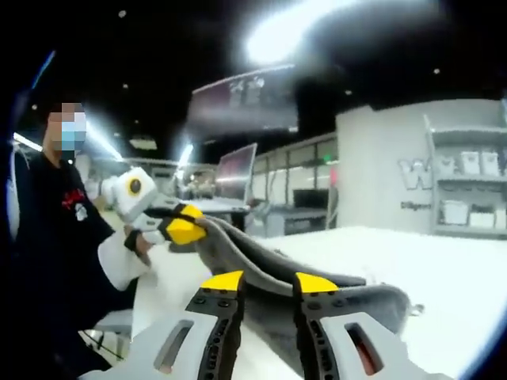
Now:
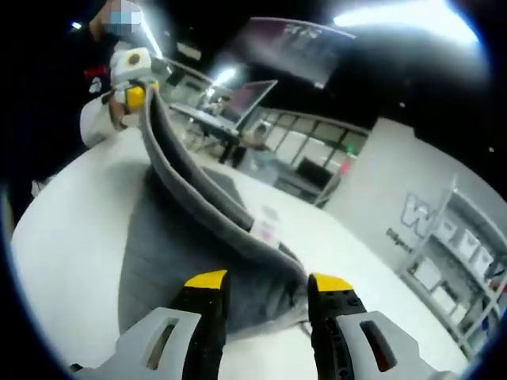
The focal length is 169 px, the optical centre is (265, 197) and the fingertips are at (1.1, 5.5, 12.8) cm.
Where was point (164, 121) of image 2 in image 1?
[241, 236]
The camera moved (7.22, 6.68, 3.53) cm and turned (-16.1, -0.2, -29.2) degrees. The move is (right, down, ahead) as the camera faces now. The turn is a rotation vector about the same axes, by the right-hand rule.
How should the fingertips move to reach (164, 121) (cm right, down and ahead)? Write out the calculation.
Same point in image 1: (241, 236)
Lens distortion: too large to triangulate
Depth by eye ≈ 14.7 cm
Right of the camera ≈ -11.1 cm
Down from the camera ≈ -8.3 cm
Offset = (right, down, depth) - fingertips = (-11.1, -8.3, 14.7) - (1.1, 5.5, 12.8) = (-12.2, -13.8, 1.9) cm
Would the fingertips close on that exact spot? no
